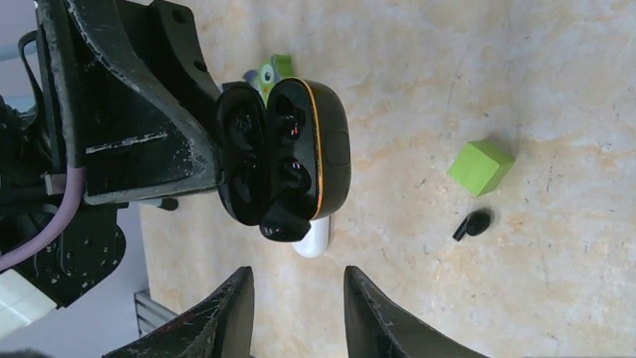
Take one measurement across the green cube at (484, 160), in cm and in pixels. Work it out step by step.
Real span ~ 3.2 cm
Edge pixels: (465, 187), (495, 146)
Apparent span = sqrt((495 - 465)**2 + (187 - 146)**2) = 51 px
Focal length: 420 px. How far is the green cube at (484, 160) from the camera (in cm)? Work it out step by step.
Depth = focal length * real span / apparent span = 420 * 3.2 / 51 = 26.4 cm
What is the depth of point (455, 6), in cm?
27.1
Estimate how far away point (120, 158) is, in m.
0.18
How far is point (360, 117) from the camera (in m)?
0.34
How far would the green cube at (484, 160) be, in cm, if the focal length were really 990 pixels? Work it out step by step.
Depth = focal length * real span / apparent span = 990 * 3.2 / 51 = 62.1 cm
